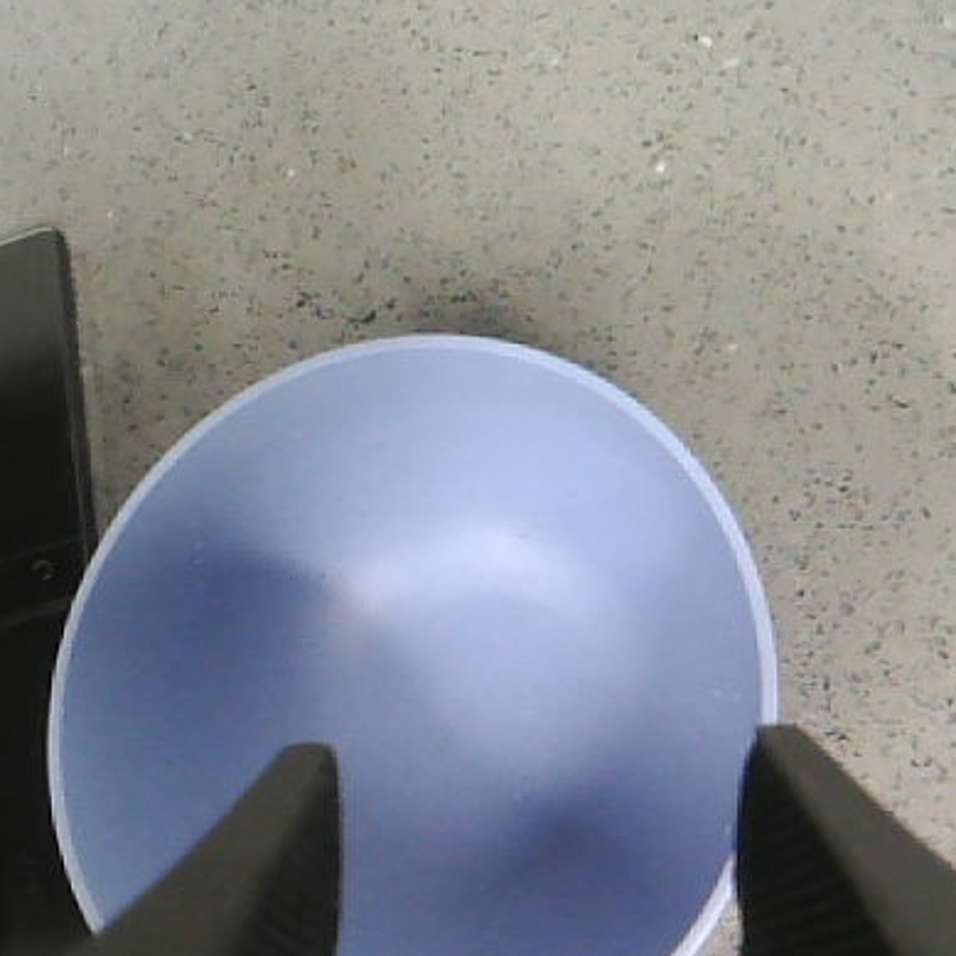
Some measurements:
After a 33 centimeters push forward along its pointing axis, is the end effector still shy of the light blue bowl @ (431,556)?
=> No.
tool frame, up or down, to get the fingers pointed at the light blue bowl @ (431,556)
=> You'd move down.
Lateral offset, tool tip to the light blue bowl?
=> From here, 2.8 centimeters left.
